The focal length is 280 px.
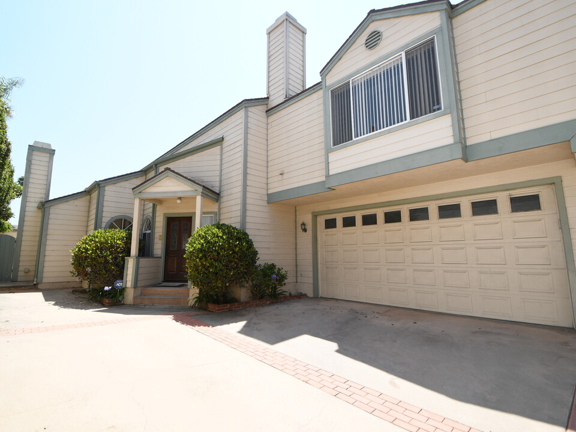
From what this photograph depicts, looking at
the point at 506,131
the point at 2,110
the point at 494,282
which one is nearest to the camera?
the point at 506,131

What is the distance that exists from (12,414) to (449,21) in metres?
7.90

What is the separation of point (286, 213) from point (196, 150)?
3.77 meters

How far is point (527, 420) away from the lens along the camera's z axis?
2317 mm

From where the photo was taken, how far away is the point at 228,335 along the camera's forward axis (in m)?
4.72

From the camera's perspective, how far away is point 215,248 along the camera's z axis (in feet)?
20.9

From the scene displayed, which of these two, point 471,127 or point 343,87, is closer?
point 471,127

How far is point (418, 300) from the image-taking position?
6132 mm

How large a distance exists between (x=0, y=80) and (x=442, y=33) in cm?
1042

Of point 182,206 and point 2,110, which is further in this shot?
point 182,206

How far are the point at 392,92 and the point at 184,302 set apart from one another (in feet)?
23.2

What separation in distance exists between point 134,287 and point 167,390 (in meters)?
5.78

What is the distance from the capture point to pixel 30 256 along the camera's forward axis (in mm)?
10877

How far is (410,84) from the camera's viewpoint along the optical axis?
5259 millimetres

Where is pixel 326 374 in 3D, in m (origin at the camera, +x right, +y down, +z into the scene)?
(0.44, 1.86, 3.22)

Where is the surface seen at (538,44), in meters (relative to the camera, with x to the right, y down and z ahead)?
(3.81, -2.62, 4.23)

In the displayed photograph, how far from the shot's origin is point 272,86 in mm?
9370

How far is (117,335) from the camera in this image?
4.54 metres

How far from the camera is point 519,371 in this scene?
10.4 feet

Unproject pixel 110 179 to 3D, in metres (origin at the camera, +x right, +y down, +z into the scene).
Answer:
(-6.96, -1.44, 10.69)

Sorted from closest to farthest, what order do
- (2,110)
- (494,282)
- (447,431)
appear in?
(447,431), (494,282), (2,110)

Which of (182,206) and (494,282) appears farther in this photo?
(182,206)

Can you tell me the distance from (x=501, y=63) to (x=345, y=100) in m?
2.85
